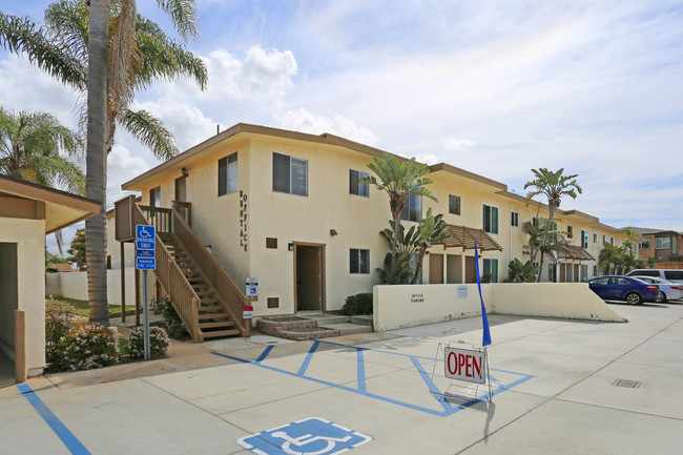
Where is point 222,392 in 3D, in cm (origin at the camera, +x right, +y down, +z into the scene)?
(-181, 250, 669)

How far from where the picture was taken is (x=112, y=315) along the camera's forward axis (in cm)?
1798

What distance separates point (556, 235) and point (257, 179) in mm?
21369

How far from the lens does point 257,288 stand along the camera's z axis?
1298 cm

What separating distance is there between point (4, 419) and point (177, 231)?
10470 mm

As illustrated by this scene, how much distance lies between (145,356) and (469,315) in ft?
41.3

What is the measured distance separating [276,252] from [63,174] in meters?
14.3

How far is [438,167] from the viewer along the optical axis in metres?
18.6

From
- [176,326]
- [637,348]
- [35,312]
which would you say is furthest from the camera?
[176,326]

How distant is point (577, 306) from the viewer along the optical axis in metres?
16.6

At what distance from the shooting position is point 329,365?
8.68 metres

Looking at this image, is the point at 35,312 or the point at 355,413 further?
the point at 35,312

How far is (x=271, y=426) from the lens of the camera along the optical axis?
526 centimetres

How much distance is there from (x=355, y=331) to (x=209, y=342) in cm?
413

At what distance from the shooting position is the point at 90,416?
18.4ft

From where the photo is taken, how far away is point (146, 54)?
14023 mm

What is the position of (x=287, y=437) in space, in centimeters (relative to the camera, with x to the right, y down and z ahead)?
(-60, 233, 490)

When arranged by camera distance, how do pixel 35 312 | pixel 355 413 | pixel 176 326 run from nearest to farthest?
1. pixel 355 413
2. pixel 35 312
3. pixel 176 326

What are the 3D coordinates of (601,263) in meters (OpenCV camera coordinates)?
(23.68, 3.25, 40.22)

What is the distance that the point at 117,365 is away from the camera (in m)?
8.67

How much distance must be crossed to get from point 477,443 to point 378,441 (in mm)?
1060

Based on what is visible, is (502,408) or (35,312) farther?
(35,312)

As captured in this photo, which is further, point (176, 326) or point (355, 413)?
point (176, 326)
